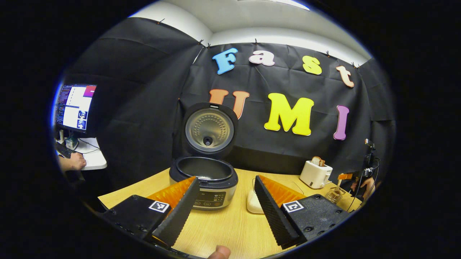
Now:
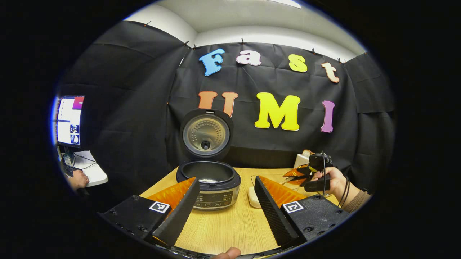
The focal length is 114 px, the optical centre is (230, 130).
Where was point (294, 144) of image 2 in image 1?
[303, 149]
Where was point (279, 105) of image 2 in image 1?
[291, 107]
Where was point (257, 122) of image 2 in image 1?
[267, 124]
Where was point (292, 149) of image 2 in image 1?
[302, 154]
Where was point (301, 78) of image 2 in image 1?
[316, 81]
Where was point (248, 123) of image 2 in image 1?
[257, 124]
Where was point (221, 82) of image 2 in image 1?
[233, 81]
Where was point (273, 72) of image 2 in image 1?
[286, 73]
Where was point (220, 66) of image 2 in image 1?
[233, 65]
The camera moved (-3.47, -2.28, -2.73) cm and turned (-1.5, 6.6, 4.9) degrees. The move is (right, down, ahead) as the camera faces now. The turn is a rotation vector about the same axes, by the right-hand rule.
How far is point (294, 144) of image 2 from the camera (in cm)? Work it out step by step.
Same point in image 1: (303, 149)
Lens distortion: too large to triangulate
Depth ≈ 73.0 cm
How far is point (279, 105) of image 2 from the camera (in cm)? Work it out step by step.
Same point in image 1: (291, 107)
Lens distortion: too large to triangulate
Depth ≈ 72.0 cm
